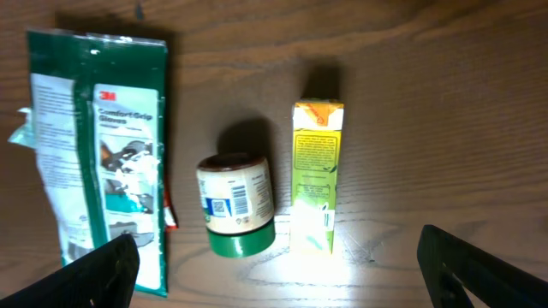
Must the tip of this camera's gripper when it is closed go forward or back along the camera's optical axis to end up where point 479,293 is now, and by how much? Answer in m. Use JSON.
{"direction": "back", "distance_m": 0.026}

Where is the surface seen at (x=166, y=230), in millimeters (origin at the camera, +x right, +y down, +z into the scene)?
(-125, 92, 329)

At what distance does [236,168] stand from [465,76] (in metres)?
0.21

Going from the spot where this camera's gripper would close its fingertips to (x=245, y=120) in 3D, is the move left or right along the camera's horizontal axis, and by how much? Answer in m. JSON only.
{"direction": "left", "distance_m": 0.026}

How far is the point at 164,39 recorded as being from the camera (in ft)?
0.92

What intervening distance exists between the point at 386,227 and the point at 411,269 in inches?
2.21

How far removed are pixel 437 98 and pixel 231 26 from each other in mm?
202

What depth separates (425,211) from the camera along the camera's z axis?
10.82 inches

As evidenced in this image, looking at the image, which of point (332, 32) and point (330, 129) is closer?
point (330, 129)

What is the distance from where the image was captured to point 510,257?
0.27 metres

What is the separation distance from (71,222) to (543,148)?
18.95 inches

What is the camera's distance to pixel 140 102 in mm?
260

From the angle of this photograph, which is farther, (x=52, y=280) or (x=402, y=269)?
(x=402, y=269)

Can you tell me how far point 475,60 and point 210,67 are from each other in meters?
0.24

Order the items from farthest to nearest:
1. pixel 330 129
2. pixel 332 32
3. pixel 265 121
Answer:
pixel 265 121 > pixel 332 32 > pixel 330 129

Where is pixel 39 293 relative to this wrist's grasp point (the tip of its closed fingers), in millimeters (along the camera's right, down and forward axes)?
(-50, -4, -35)

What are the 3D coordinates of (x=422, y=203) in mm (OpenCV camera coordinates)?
(150, 50, 273)

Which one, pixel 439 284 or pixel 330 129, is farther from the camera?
pixel 330 129

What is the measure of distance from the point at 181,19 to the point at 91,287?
0.26 m

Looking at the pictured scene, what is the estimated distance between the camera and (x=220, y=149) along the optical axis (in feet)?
0.97

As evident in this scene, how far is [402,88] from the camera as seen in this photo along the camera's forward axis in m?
0.25

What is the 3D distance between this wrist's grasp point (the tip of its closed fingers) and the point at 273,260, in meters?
0.24

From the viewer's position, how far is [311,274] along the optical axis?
31.3 cm

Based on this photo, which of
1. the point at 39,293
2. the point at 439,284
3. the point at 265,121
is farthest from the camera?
the point at 265,121

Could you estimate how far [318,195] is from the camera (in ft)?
0.76

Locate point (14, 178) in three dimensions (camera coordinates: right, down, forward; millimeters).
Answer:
(-328, 33, 351)

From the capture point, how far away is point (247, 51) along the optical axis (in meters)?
0.27
